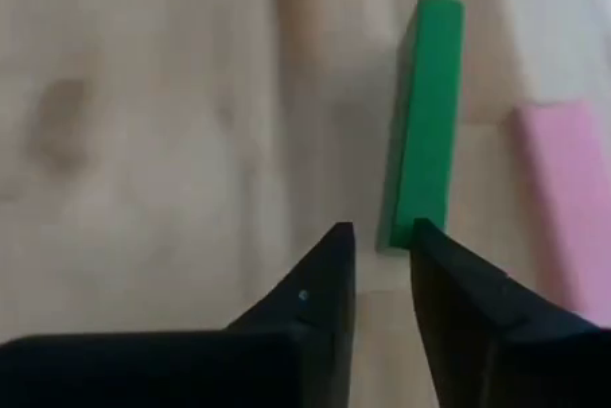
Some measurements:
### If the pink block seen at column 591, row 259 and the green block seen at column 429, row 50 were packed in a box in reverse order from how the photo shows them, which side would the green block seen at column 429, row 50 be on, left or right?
Right

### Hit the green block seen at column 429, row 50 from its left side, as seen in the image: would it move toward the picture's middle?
No

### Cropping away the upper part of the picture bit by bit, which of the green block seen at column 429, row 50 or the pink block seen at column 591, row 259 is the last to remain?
The pink block

